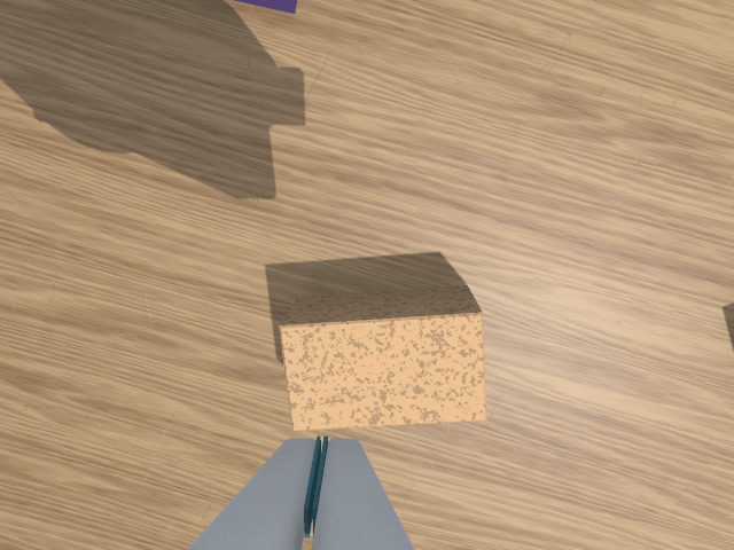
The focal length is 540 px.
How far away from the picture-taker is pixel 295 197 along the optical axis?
0.22 m

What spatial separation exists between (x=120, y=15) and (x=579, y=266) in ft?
0.67

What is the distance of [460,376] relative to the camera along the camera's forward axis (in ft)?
0.62

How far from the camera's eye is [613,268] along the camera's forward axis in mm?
219

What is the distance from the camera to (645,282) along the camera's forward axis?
22.0 cm

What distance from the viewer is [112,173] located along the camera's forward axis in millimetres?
220

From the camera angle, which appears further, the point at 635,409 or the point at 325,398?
the point at 635,409

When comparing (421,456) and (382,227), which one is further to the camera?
(421,456)

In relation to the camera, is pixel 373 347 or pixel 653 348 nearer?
pixel 373 347

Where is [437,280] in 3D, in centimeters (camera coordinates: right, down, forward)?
(2.9, 0.2, 22.4)

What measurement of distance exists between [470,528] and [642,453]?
0.08m

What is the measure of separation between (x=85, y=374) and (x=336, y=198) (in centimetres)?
13.6

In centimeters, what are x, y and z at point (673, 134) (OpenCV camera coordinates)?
(11.7, -5.3, 20.7)

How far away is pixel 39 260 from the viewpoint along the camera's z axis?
0.754ft

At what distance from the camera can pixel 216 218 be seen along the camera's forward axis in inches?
8.75

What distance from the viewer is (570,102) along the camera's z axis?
0.676ft

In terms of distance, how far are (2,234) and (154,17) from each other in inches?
4.33
